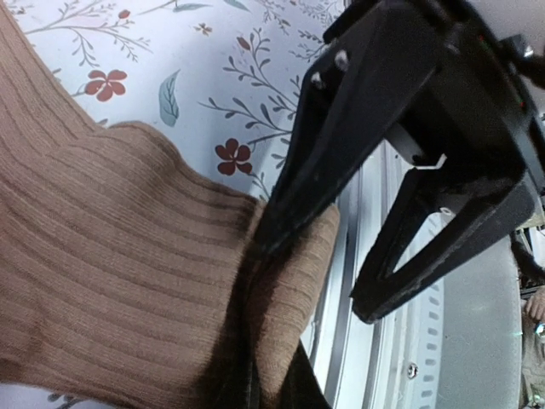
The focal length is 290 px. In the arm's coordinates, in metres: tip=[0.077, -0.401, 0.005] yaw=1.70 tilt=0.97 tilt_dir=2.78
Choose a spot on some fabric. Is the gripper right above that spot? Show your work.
Fabric: at (129, 308)
Going straight down, the gripper lands at: (258, 345)
Gap right in the picture: about -0.048 m
Gap up in the picture: about 0.011 m
Picture right, in the arm's axes = (cos(yaw), sin(yaw)) = (cos(1.70), sin(1.70)) = (-0.129, 0.992)
Picture up, in the arm's axes = (-sin(yaw), cos(yaw)) = (-0.992, -0.129)
Move = gap right * picture right + gap up * picture up = -0.048 * (-0.129, 0.992) + 0.011 * (-0.992, -0.129) = (-0.005, -0.049) m
New position = tip + move = (0.077, -0.401) + (-0.005, -0.049) = (0.072, -0.450) m
Distance to move = sqrt((-0.005)^2 + (-0.049)^2) = 0.049 m
Lined up (within 0.02 m)? 0.049 >= 0.02, so no
